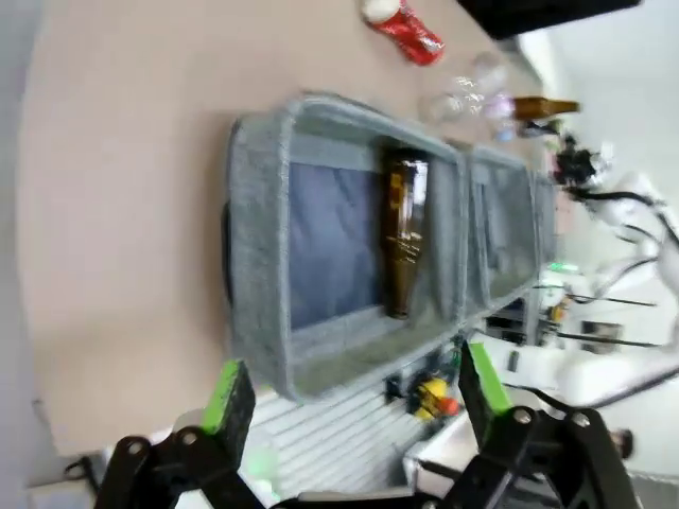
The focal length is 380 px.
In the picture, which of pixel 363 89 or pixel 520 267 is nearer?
pixel 363 89

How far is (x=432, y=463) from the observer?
0.673 meters

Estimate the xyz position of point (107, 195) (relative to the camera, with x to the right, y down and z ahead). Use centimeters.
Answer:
(-15.5, -4.3, 22.3)

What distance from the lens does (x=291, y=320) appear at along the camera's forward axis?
35.3 cm

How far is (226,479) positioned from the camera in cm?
8.3

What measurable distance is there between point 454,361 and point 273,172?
861mm

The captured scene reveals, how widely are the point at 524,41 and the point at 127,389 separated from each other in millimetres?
1385

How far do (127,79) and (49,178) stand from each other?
0.089 m

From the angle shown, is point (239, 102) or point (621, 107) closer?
point (239, 102)

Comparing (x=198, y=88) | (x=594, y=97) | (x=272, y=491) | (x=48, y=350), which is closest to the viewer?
(x=48, y=350)

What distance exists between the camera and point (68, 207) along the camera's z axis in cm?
20.3

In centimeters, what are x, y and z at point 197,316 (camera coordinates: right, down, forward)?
(-11.0, 4.4, 28.3)

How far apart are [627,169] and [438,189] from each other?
10.577ft

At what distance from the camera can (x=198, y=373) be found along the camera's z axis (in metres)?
0.286

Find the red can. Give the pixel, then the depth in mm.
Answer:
(403, 25), 408 mm

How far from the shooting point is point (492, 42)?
758mm

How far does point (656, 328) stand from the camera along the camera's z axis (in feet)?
7.098

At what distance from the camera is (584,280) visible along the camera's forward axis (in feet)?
6.102
